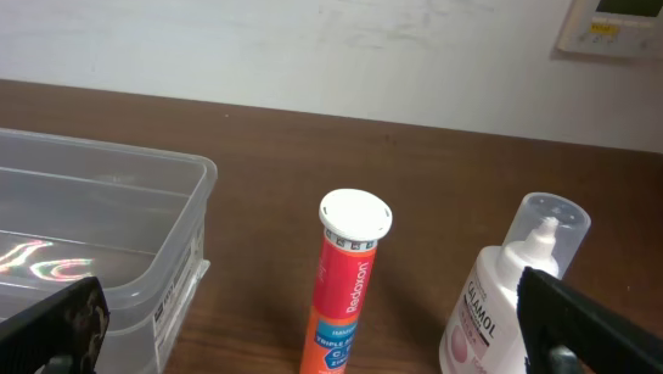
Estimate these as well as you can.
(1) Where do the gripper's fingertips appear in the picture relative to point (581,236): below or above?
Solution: below
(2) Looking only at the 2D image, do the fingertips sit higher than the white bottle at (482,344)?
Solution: yes
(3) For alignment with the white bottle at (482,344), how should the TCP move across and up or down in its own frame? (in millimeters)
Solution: 104 mm to the right, then 117 mm down
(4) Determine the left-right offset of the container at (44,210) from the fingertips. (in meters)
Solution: 0.207 m to the left
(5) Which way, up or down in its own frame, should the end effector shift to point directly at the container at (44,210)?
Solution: down
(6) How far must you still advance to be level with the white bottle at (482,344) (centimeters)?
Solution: 8.4 cm
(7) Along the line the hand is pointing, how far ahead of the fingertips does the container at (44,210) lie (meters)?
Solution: 0.199 m
